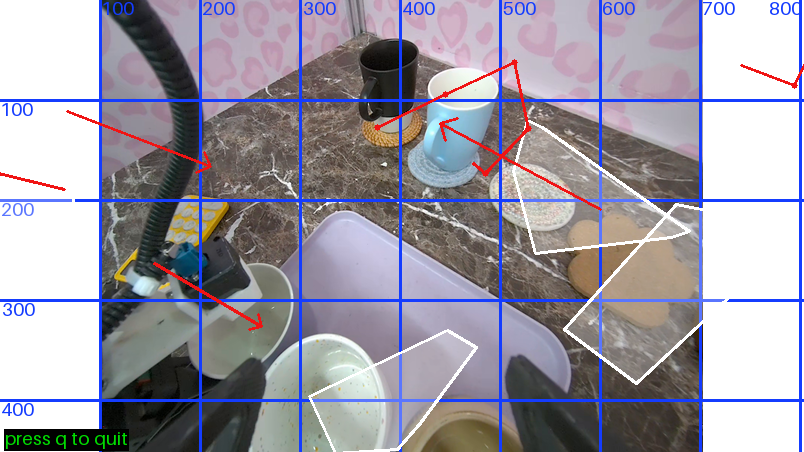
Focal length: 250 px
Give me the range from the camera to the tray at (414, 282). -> The depth is 30.1 cm.
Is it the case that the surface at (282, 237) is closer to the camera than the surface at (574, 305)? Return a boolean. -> False
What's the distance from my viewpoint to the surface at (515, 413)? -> 9.2 cm or so.
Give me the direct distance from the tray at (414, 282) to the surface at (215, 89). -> approx 59.7 cm
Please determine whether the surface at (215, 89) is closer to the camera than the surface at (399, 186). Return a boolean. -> False
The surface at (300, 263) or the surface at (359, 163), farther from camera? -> The surface at (359, 163) is the farther one.
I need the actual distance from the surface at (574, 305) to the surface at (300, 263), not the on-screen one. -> 31.6 cm or so.
